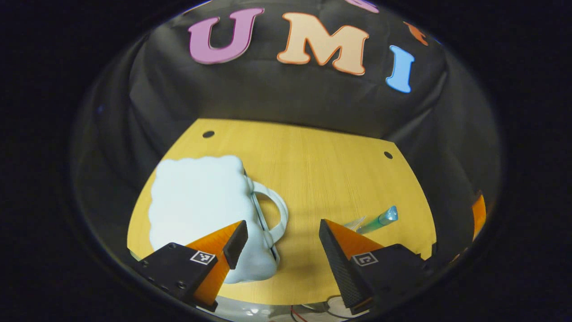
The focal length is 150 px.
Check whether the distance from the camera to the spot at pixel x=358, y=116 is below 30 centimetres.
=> No
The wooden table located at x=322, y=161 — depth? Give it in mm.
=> 508 millimetres
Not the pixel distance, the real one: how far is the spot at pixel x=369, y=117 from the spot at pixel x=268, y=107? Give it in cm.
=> 48.6 centimetres
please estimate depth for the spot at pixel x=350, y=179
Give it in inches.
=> 18.1 inches
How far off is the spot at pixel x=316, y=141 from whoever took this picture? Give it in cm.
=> 59.5 centimetres
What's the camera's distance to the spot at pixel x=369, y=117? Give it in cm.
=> 58.7 centimetres
